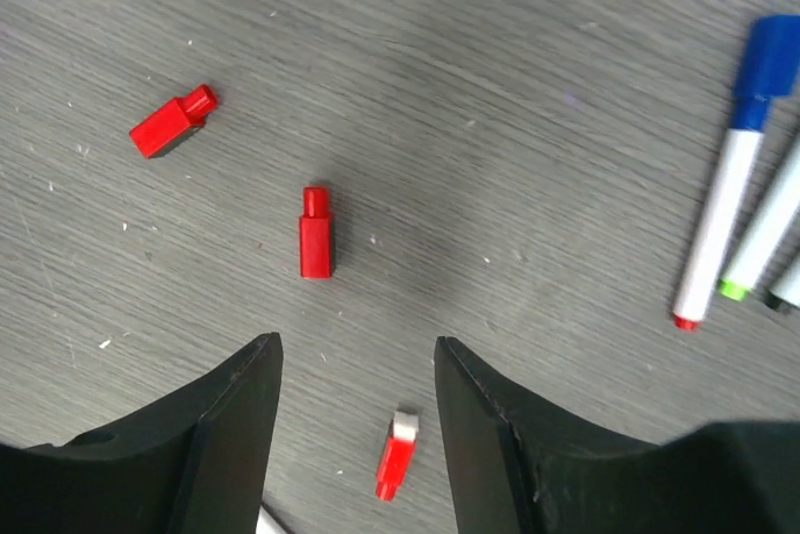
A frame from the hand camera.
the blue cap side-to-side offset:
Right: 12.8 cm
the blue cap distance from viewpoint:
15.1 cm
